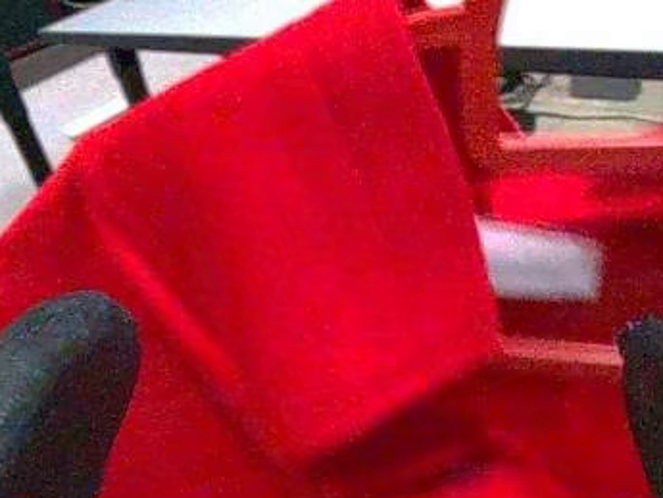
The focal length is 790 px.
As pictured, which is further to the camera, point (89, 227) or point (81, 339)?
point (89, 227)

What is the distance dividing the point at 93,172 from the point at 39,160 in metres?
0.685

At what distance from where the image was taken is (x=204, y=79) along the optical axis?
0.518 ft

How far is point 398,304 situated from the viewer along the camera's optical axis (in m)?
0.157

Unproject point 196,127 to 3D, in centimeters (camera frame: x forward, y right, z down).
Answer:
(15.9, -2.8, -2.5)

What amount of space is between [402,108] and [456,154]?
0.014m

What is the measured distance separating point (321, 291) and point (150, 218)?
0.132ft

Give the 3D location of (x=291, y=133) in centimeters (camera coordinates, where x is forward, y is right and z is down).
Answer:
(15.5, -0.8, -2.3)

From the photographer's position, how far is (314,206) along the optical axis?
0.157 m

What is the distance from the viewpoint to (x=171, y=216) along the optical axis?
0.542 feet

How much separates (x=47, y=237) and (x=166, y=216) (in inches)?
1.36

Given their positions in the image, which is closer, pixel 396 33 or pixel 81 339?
pixel 81 339

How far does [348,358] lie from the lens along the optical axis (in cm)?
16.1

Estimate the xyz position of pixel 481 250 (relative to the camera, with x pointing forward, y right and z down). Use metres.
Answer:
(0.149, 0.028, 0.000)

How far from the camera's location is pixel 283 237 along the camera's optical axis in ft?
0.522

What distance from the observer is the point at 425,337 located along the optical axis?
155mm

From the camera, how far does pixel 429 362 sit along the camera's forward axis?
15.4 centimetres

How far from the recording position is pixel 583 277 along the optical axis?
0.158 metres

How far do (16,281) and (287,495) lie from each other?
85 mm

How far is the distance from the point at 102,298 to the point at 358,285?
2.83 inches

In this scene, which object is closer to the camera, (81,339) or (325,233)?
(81,339)
